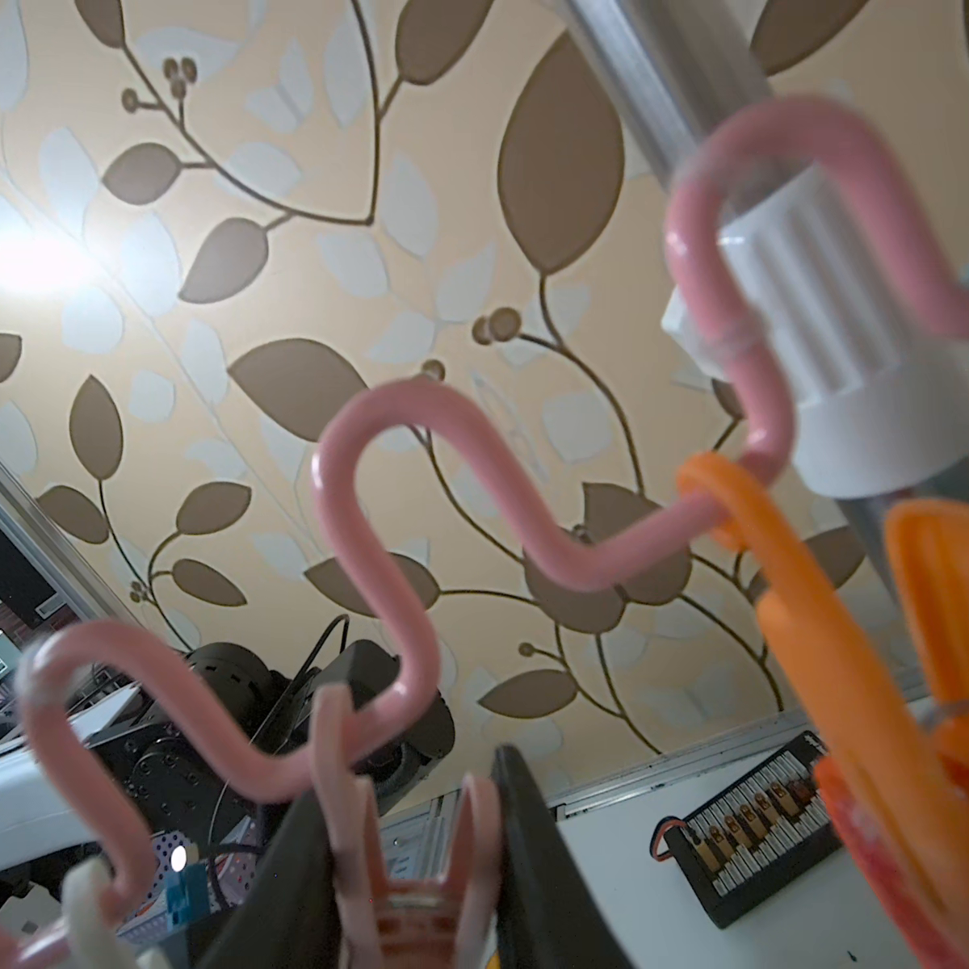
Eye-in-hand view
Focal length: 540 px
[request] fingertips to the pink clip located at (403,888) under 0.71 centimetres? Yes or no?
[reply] No.
